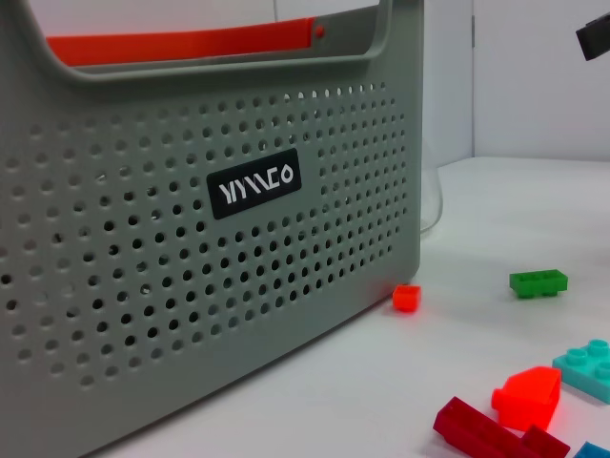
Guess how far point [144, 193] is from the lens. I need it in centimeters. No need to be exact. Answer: Estimated at 24 cm.
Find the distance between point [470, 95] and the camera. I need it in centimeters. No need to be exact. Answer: Around 88 cm.
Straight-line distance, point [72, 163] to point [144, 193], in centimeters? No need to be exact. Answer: That's roughly 3 cm.
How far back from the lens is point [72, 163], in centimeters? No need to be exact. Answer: Maybe 22 cm.
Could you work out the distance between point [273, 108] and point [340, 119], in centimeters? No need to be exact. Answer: 5 cm
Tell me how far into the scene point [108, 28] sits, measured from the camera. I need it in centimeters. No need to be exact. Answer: 49 cm from the camera.
